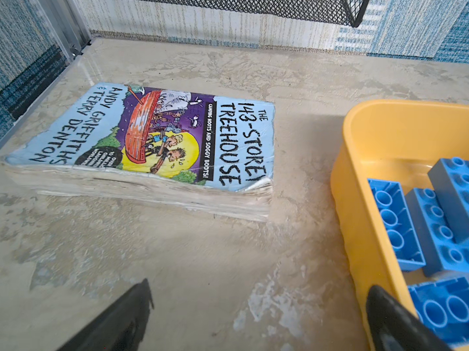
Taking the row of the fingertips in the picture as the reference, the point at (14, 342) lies below it.
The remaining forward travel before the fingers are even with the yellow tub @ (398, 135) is 13.5 cm.
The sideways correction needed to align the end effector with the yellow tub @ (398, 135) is 13.4 cm to the right.
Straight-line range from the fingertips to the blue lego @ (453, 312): 13.3 cm.
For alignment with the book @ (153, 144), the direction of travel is left.
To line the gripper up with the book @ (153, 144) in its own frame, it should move 8.6 cm to the left and 2.3 cm up.
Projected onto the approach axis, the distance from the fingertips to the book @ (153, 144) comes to 11.5 cm.
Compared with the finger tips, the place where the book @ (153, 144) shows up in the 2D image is higher.
